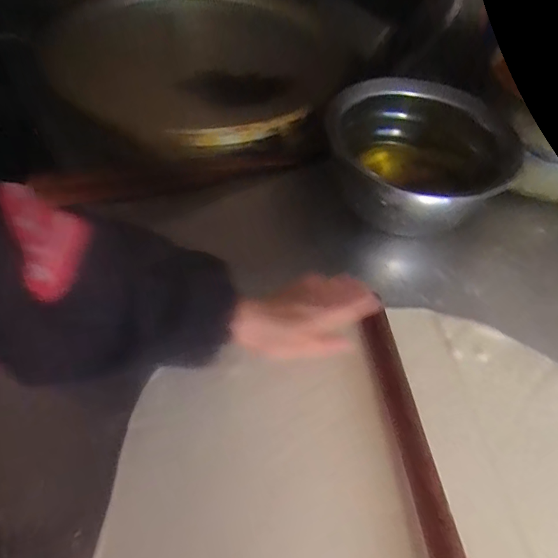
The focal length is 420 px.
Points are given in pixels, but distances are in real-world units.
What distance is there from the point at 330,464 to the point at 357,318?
0.485 feet

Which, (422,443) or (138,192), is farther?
(138,192)

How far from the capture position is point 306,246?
699 mm

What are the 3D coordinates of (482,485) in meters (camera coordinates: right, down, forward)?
(0.201, 0.203, 0.414)

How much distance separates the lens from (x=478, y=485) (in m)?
0.414

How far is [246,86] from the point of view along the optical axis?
1068mm

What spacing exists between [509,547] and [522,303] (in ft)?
0.978

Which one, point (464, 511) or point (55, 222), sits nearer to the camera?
point (55, 222)

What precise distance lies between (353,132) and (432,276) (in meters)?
0.240

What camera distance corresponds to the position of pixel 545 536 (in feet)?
1.285

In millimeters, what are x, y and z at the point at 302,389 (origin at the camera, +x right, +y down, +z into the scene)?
(24, 116, 440)

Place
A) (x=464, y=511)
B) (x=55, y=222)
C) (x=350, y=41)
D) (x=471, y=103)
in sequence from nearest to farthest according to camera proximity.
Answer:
(x=55, y=222), (x=464, y=511), (x=471, y=103), (x=350, y=41)

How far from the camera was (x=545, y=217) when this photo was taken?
655 millimetres

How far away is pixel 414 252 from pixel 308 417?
0.928ft

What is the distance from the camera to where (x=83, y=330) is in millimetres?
296

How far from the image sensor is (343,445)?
42.4 cm

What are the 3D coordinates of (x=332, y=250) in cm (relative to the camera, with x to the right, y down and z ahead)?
(8.9, -4.7, 69.4)

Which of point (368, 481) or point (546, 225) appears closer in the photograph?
point (368, 481)

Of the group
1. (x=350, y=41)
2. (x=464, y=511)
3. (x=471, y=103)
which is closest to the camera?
(x=464, y=511)

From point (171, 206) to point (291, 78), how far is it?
64.0 centimetres

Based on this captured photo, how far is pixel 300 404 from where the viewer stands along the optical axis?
0.437m

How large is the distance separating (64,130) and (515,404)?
963 millimetres

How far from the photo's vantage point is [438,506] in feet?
1.208
